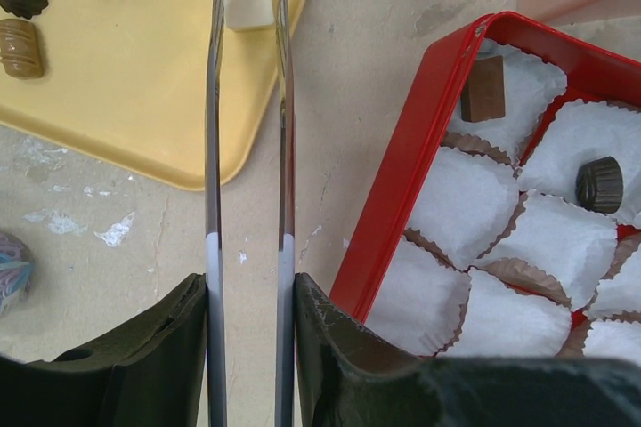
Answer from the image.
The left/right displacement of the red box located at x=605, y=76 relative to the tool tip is 189 millimetres right.
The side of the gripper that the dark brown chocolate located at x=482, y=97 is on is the right.
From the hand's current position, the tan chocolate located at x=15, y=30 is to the left.
